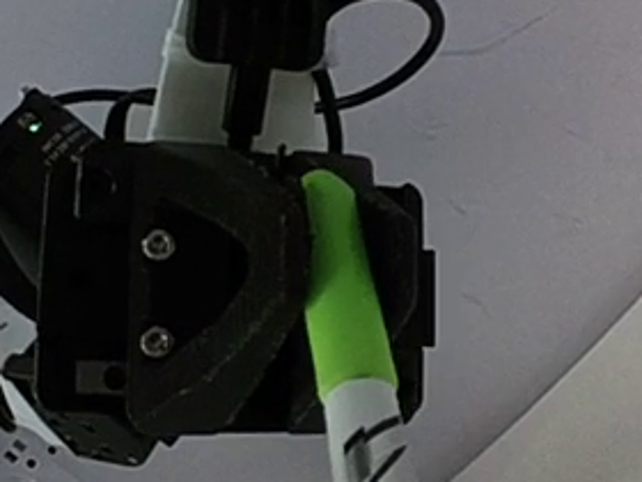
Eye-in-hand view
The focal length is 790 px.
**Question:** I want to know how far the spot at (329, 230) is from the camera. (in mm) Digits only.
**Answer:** 127

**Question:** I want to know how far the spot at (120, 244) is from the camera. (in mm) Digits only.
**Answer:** 188

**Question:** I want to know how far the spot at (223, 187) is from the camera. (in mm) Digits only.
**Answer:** 150

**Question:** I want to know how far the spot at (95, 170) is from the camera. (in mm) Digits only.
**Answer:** 188

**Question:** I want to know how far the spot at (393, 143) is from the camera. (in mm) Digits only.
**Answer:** 661

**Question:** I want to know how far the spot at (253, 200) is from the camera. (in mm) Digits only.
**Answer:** 135

